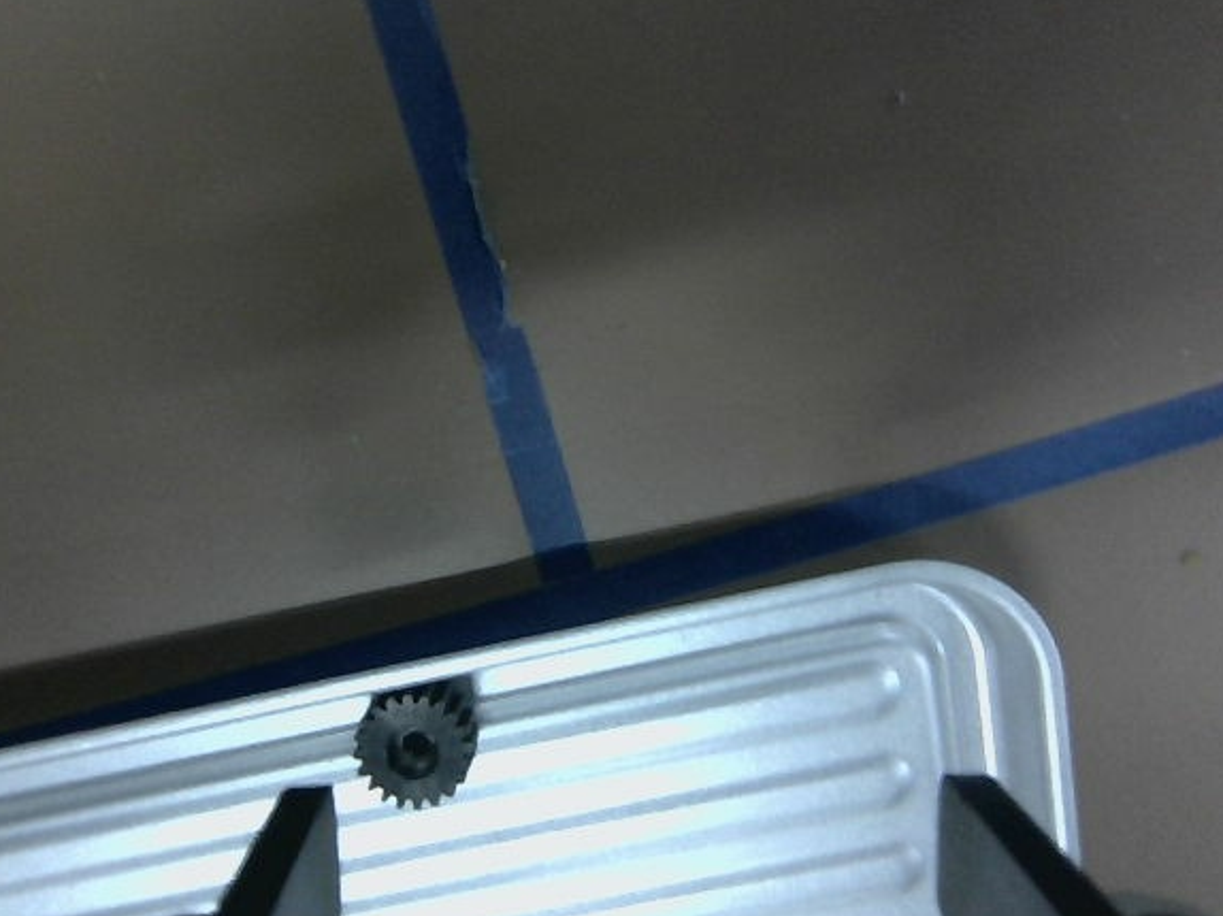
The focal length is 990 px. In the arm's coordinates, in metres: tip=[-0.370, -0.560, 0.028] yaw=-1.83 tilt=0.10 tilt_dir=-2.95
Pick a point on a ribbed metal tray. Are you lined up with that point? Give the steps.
Ribbed metal tray: pixel (768, 789)
Where the gripper would land: (613, 715)
Gap right in the image ≈ 0.031 m
Gap up in the image ≈ -0.018 m
Image right, in the arm's axes = (cos(yaw), sin(yaw)) = (cos(-1.83), sin(-1.83)) = (-0.256, -0.967)
Image up, in the arm's axes = (-sin(yaw), cos(yaw)) = (0.967, -0.256)
Move = gap right · image right + gap up · image up = 0.031 · (-0.256, -0.967) + (-0.018) · (0.967, -0.256) = (-0.025, -0.025) m
Goal = tip + move = (-0.370, -0.560) + (-0.025, -0.025) = (-0.395, -0.585) m
Length of the move = √((-0.025)² + (-0.025)²) = 0.035 m
Lined up (within 0.02 m)? 0.035 ≥ 0.02, so no
